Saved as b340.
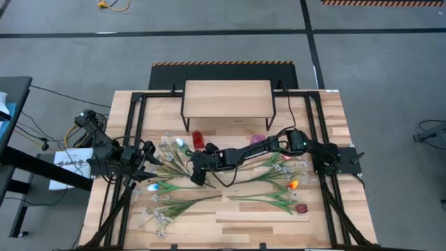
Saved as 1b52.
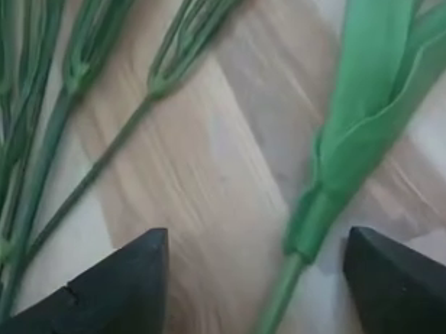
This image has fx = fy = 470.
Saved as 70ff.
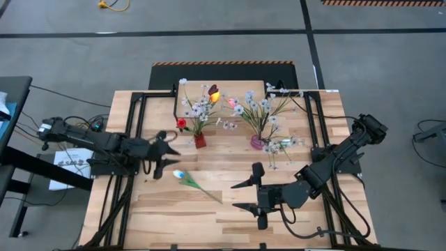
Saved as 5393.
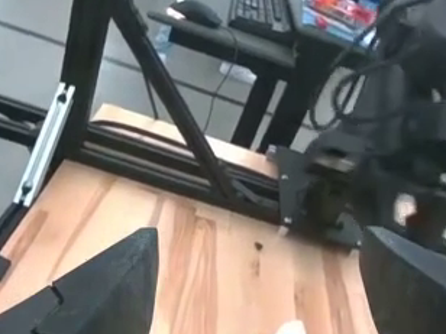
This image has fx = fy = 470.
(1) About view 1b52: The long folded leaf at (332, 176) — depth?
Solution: 10.4 centimeters
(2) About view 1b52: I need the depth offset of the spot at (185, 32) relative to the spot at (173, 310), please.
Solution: 2.3 centimeters
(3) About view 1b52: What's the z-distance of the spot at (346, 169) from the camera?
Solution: 10.5 centimeters
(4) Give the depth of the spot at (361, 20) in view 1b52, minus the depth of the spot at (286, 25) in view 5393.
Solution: -104.2 centimeters
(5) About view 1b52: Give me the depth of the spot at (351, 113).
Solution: 10.8 centimeters
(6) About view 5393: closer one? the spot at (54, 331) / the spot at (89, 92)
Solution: the spot at (54, 331)
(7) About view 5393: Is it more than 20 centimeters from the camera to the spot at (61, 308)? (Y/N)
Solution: N
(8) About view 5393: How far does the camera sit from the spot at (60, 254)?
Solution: 49.0 centimeters
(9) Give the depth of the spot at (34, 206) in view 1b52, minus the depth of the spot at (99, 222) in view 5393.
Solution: -43.5 centimeters
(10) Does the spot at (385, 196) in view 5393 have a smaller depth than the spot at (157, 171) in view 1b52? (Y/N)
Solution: N
